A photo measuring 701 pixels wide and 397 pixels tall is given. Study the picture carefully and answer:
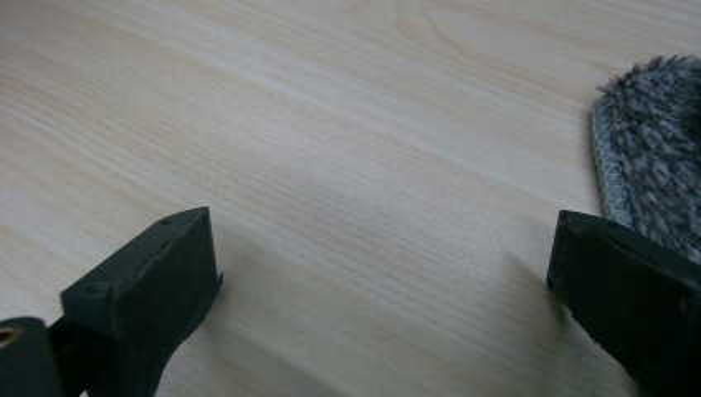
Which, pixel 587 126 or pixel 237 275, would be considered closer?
pixel 237 275

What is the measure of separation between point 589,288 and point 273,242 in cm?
7.9

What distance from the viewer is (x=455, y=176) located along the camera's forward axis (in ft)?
0.382

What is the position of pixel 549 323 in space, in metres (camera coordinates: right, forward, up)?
(0.054, 0.096, -0.033)

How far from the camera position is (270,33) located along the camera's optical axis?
0.480 feet

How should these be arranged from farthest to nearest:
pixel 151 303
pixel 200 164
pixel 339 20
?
1. pixel 339 20
2. pixel 200 164
3. pixel 151 303

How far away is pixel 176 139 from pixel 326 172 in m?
0.053

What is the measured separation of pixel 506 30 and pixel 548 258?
100 millimetres

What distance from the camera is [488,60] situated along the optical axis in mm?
141

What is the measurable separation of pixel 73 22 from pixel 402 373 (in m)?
0.183

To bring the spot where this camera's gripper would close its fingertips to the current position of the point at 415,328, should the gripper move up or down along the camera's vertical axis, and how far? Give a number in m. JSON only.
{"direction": "down", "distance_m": 0.026}

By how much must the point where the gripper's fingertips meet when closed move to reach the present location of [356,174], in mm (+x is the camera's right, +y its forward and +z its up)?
(-7, 4, 16)

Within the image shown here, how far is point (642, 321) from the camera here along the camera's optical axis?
0.210 ft

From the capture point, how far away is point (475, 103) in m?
0.131

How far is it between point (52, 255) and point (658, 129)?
18.3 cm

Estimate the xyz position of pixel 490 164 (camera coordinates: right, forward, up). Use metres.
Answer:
(0.047, 0.119, 0.012)

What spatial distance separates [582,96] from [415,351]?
4.44 inches

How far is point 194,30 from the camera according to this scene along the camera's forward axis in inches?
5.77

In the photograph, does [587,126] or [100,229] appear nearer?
[100,229]

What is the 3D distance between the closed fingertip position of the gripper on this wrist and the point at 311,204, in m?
0.022

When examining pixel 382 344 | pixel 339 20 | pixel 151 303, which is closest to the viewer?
pixel 151 303

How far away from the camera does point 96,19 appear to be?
0.491ft

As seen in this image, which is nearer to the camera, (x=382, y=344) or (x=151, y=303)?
(x=151, y=303)

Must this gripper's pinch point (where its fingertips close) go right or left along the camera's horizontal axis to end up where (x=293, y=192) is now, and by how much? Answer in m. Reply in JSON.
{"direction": "left", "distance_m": 0.027}

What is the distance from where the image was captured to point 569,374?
3.55 inches

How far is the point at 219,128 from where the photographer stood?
4.87 inches

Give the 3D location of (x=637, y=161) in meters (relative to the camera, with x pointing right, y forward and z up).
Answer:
(0.087, 0.107, 0.011)
